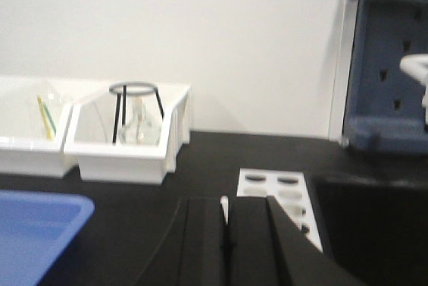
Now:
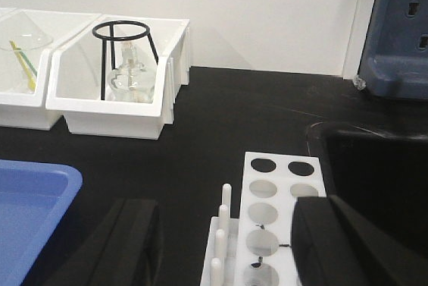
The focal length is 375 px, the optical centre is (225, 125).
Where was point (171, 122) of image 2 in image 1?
[173, 170]
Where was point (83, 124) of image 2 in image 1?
[95, 169]
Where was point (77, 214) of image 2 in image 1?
[87, 240]
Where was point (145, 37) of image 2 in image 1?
[153, 95]
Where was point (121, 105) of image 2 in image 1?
[130, 149]
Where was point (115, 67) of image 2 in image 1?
[125, 123]
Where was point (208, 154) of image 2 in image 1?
[207, 194]
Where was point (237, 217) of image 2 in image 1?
hidden
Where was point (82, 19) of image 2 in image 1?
[98, 84]
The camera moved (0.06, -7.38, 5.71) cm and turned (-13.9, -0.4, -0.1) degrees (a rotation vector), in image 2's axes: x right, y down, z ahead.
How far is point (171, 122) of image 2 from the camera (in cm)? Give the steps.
Match in image 1: (173, 170)
Lens distortion: small
With the camera's turn undone = (173, 170) rotated by (13.9, 0.4, 0.1) degrees = (176, 78)
Parallax in y = 78 - 122 = -44 px
Pixels from centre = 78 - 125 = -47 px
Depth = (focal length * move down - pixels from centre * move ahead) / parallax = (375 * (-7.38) - (-47) * 5.71) / (-44) = (-2767.5 - (-268.37)) / (-44) = -2499.13 / (-44) = 56.8 cm
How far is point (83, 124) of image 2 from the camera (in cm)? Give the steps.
Match in image 1: (95, 169)
Lens distortion: small
With the camera's turn undone = (95, 169) rotated by (13.9, 0.4, 0.1) degrees = (98, 77)
Parallax in y = 77 - 124 = -47 px
Pixels from centre = 77 - 125 = -48 px
Depth = (focal length * move down - pixels from centre * move ahead) / parallax = (375 * (-7.38) - (-48) * 5.71) / (-47) = (-2767.5 - (-274.08)) / (-47) = -2493.42 / (-47) = 53.1 cm
